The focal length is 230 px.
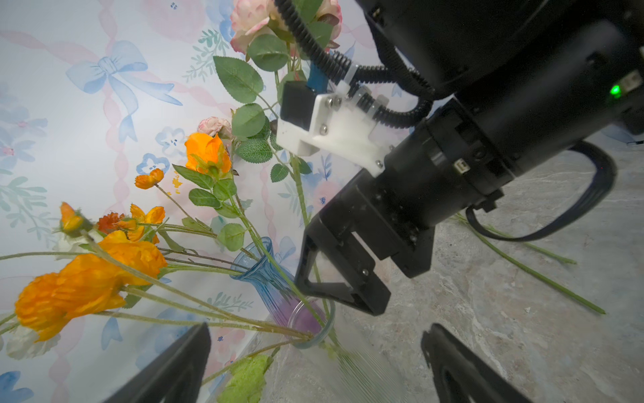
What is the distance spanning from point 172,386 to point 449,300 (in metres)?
0.442

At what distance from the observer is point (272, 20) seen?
216 millimetres

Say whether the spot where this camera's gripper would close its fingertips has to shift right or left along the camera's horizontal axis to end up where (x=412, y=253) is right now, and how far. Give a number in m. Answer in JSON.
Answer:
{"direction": "right", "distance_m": 0.057}

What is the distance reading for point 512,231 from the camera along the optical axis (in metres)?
0.426

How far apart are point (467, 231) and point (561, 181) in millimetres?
193

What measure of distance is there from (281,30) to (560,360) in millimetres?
476

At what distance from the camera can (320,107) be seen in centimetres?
14.7

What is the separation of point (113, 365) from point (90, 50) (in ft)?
1.974

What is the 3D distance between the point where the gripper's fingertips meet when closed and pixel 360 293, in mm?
56

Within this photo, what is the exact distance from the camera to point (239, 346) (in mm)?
609

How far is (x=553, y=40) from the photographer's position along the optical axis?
0.080m

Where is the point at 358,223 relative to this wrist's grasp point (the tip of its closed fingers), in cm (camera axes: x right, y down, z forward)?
(2.6, -4.1, 4.4)

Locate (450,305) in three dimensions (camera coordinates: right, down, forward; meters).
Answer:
(0.232, 0.160, 0.390)

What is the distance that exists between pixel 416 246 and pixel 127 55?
68.2 cm

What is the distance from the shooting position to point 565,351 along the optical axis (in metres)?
0.277

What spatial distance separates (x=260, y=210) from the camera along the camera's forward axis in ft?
2.198

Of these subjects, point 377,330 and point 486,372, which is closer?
point 486,372

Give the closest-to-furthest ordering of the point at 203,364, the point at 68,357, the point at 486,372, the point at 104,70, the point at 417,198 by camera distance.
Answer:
the point at 486,372 → the point at 203,364 → the point at 417,198 → the point at 68,357 → the point at 104,70

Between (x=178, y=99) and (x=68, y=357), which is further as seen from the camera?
(x=178, y=99)

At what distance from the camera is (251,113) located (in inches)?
9.85

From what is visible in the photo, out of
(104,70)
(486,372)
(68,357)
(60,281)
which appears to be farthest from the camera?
(104,70)

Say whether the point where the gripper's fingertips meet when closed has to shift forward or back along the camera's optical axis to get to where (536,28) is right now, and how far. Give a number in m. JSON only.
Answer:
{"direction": "back", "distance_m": 0.023}

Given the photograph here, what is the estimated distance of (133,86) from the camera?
500 mm

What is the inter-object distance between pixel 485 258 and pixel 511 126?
41.5 centimetres

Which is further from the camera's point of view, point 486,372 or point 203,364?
point 203,364

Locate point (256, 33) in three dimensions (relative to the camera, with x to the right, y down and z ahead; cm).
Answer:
(-5.8, -15.6, 21.8)

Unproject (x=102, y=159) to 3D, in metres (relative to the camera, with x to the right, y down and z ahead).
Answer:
(-0.443, -0.092, 0.465)
